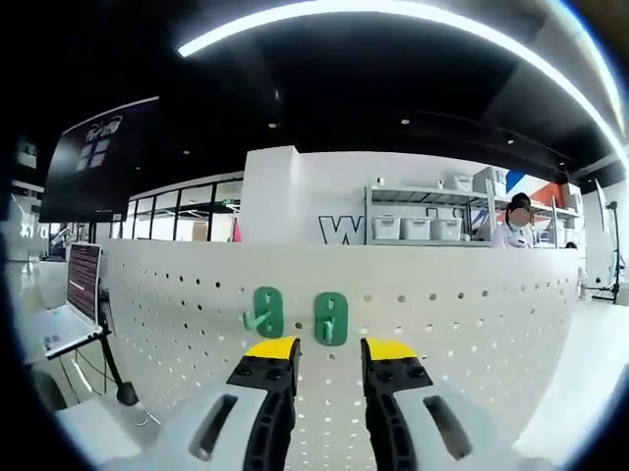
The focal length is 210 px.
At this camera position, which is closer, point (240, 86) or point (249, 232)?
point (240, 86)

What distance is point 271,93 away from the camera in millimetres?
1862

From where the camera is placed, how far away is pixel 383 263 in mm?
145

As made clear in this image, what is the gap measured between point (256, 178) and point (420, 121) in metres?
2.315

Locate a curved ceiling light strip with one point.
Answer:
(393, 8)

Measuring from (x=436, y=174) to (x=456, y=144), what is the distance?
585 millimetres

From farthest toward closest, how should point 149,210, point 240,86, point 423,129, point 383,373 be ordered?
1. point 149,210
2. point 423,129
3. point 240,86
4. point 383,373

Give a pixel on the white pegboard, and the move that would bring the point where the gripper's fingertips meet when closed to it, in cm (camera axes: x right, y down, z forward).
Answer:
[462, 324], offset (10.1, 1.2, 0.6)

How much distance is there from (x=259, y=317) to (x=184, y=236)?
447.7 centimetres

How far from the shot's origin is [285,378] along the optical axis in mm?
67

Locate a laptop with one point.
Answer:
(69, 304)

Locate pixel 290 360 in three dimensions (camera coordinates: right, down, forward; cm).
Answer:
(-1.5, 5.2, 7.9)

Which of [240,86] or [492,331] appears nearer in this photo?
[492,331]

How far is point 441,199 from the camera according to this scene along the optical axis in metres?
2.293

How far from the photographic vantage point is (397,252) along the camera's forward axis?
0.144 m

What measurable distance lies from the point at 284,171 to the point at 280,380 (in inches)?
109.06

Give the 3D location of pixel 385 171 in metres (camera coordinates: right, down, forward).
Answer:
(0.813, -0.957, 2.623)

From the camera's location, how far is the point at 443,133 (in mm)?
2217

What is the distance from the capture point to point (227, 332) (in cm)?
16.1

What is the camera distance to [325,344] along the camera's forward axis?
0.487 feet
